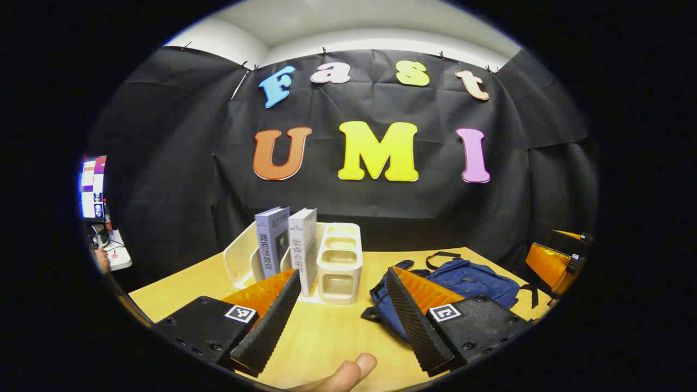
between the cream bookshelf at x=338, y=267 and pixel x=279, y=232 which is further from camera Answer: Pixel x=279, y=232
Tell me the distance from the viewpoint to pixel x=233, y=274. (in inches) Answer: 13.7 in
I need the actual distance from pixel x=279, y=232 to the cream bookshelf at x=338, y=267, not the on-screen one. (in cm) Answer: 19.1 cm
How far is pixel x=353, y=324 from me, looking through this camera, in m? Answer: 0.272 m
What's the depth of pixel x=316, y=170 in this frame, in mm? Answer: 743 mm
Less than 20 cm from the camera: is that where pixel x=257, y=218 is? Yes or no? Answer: No
